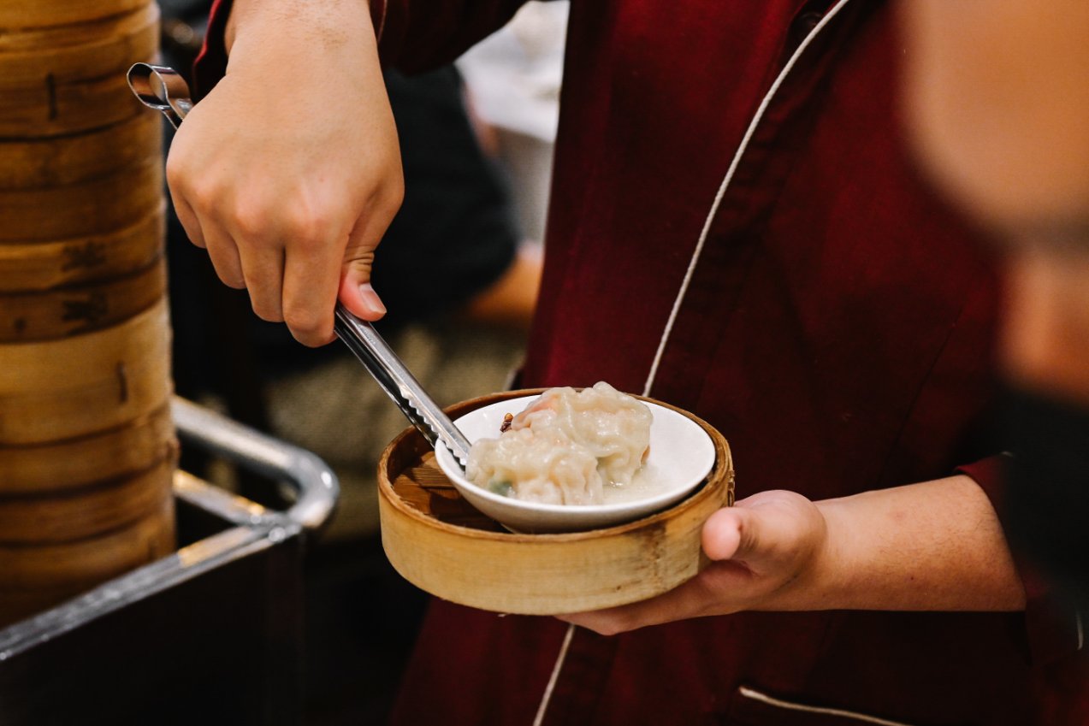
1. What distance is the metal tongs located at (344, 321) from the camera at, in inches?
Its depth is about 29.1in.
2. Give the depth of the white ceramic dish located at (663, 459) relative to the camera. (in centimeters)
The white ceramic dish located at (663, 459) sits about 74.8cm away.
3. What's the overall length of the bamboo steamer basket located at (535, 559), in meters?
0.131m end to end.
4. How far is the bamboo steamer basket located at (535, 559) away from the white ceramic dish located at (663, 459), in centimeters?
approx 11.8cm
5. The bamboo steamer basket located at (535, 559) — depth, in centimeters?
It's about 65.1cm away.
